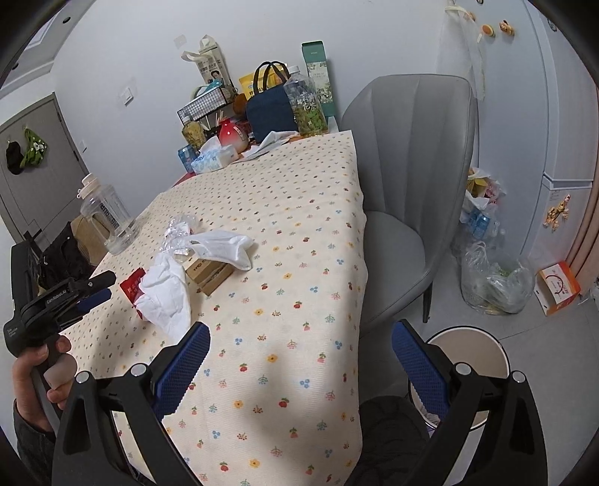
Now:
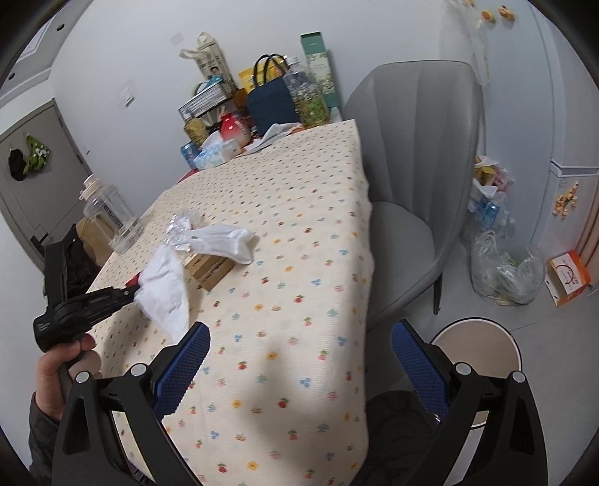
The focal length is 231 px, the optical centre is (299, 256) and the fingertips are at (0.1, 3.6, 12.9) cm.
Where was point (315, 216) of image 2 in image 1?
[312, 225]
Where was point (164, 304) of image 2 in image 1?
[166, 308]
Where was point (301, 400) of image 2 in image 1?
[301, 400]
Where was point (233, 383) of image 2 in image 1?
[234, 384]
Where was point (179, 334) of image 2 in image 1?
[180, 335]
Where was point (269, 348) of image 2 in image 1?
[269, 351]
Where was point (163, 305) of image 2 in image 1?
[165, 310]
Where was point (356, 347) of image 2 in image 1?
[351, 351]
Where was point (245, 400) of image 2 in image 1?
[246, 401]
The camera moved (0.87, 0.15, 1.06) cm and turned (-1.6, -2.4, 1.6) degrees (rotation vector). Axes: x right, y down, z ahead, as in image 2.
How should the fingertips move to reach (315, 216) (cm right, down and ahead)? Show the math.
In image 1: (312, 225)
Lens distortion: small
With the camera's turn undone = (312, 225) rotated by (1.6, 2.4, -1.6) degrees = (321, 218)
Shift in x = 321 − 315 = 6 px, too small to triangulate
Depth by eye ≈ 26.9 cm
Right of the camera = (x − centre x) × depth ÷ focal length = (315 − 299) × 26.9 ÷ 231 = 1.9 cm
Down from the camera = (y − centre y) × depth ÷ focal length = (216 − 256) × 26.9 ÷ 231 = -4.7 cm
Offset = (right, down, depth) − fingertips = (1.9, -4.7, 26.9) − (0.1, 3.6, 12.9) = (1.8, -8.3, 14.0) cm
Would the fingertips close on that exact spot? no
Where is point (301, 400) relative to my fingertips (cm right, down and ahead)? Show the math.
In image 1: (301, 400)
Lens distortion: too large to triangulate
Depth by eye ≈ 13.1 cm
Right of the camera ≈ 0.2 cm
Down from the camera ≈ 9.6 cm
Offset = (right, down, depth) − fingertips = (0.2, 9.6, 13.1) − (0.1, 3.6, 12.9) = (0.1, 6.0, 0.2) cm
Would the fingertips close on that exact spot? no
